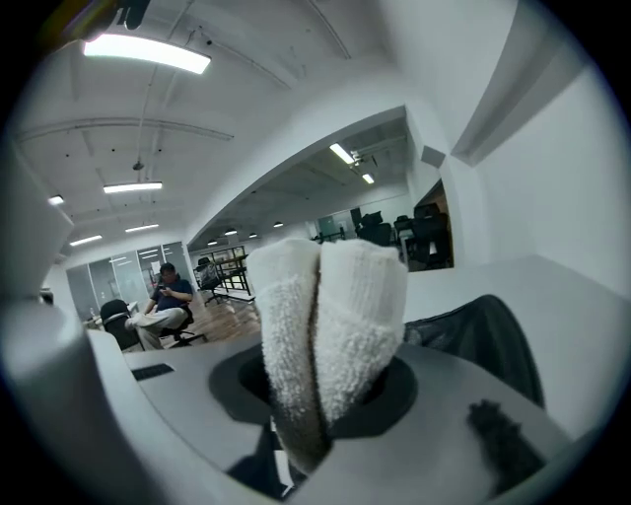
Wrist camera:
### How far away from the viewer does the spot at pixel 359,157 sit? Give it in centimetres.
Its depth is about 321.8 cm.

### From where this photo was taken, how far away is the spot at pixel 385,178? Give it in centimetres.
Approximately 465.9 cm.

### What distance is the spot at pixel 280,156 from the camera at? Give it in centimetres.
It's about 181.0 cm away.

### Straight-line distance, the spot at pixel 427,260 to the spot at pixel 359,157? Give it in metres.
Roughly 2.925 m.

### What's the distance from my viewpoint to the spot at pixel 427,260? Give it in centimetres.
That's 173.0 cm.

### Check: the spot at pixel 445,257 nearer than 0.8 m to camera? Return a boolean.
False

